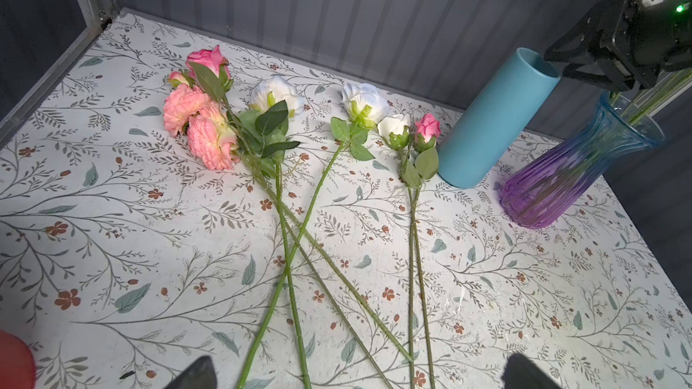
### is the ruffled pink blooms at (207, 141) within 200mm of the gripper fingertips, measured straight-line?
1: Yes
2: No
2

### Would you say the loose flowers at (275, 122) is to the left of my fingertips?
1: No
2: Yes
2

